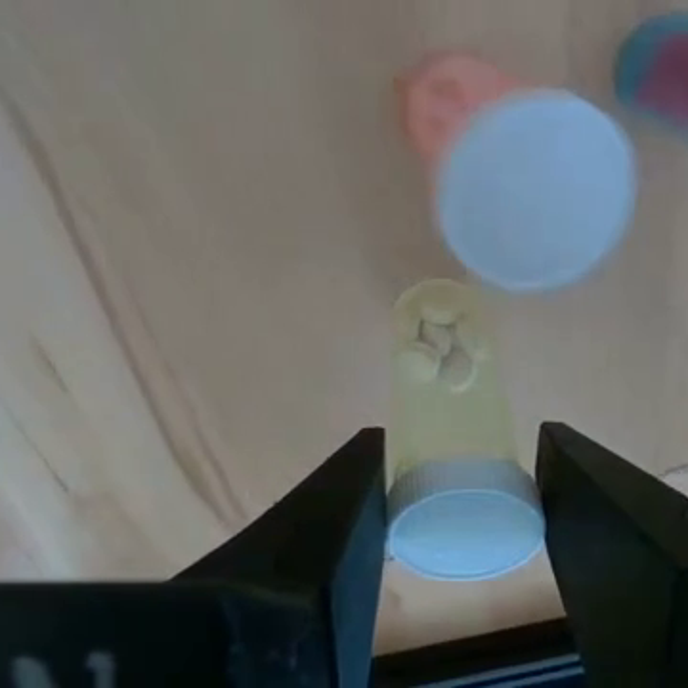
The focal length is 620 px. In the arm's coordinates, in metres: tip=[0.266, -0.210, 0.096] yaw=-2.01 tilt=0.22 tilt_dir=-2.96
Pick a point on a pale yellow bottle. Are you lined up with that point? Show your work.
Pale yellow bottle: at (442, 390)
Going straight down, the gripper lands at: (455, 452)
Error right in the image ≈ -0.002 m
Error up in the image ≈ 0.012 m
Image right, in the arm's axes = (cos(yaw), sin(yaw)) = (cos(-2.01), sin(-2.01)) = (-0.425, -0.905)
Image up, in the arm's axes = (-sin(yaw), cos(yaw)) = (0.905, -0.425)
Move = error right · image right + error up · image up = -0.002 · (-0.425, -0.905) + 0.012 · (0.905, -0.425) = (0.012, -0.003) m
Target = tip + move = (0.266, -0.210) + (0.012, -0.003) = (0.278, -0.213) m
Distance to move = √(0.012² + (-0.003)²) = 0.012 m
Lined up (within 0.02 m)? 0.012 < 0.02, so yes
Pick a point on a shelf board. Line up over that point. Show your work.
Shelf board: at (163, 287)
Going straight down, the gripper lands at: (455, 452)
Error right in the image ≈ -0.071 m
Error up in the image ≈ -0.013 m (measured parallel to the ground, though from here the point appears above the landing spot)
Image right, in the arm's axes = (cos(yaw), sin(yaw)) = (cos(-2.01), sin(-2.01)) = (-0.425, -0.905)
Image up, in the arm's axes = (-sin(yaw), cos(yaw)) = (0.905, -0.425)
Move = error right · image right + error up · image up = -0.071 · (-0.425, -0.905) + (-0.013) · (0.905, -0.425) = (0.018, 0.070) m
Target = tip + move = (0.266, -0.210) + (0.018, 0.070) = (0.284, -0.140) m
Distance to move = √(0.018² + 0.070²) = 0.072 m
Lined up to begin with (within 0.02 m)? 0.072 ≥ 0.02, so no
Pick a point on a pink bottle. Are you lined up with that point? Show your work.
Pink bottle: at (534, 182)
Going straight down, the gripper lands at: (455, 452)
Error right in the image ≈ 0.006 m
Error up in the image ≈ 0.048 m
Image right, in the arm's axes = (cos(yaw), sin(yaw)) = (cos(-2.01), sin(-2.01)) = (-0.425, -0.905)
Image up, in the arm's axes = (-sin(yaw), cos(yaw)) = (0.905, -0.425)
Move = error right · image right + error up · image up = 0.006 · (-0.425, -0.905) + 0.048 · (0.905, -0.425) = (0.041, -0.026) m
Target = tip + move = (0.266, -0.210) + (0.041, -0.026) = (0.307, -0.236) m
Distance to move = √(0.041² + (-0.026)²) = 0.049 m
Lined up (within 0.02 m)? 0.049 ≥ 0.02, so no
